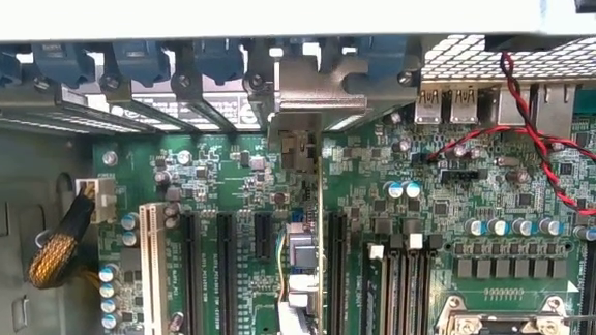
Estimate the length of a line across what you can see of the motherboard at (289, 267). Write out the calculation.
Actual size ≈ 27.5 cm
Opposite edges: (99, 247), (581, 298)
Size in pixels = √((581 - 99)² + (298 - 247)²) = 485 px
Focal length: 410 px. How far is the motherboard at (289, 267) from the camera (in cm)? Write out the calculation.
Depth = focal length · actual size / size in pixels = 410 · 27.5 / 485 = 23.2 cm
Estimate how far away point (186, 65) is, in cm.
11.2
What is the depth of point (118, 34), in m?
0.073
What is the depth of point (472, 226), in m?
0.217
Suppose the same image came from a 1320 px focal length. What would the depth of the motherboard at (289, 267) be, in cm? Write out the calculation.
Depth = focal length · actual size / size in pixels = 1320 · 27.5 / 485 = 74.8 cm
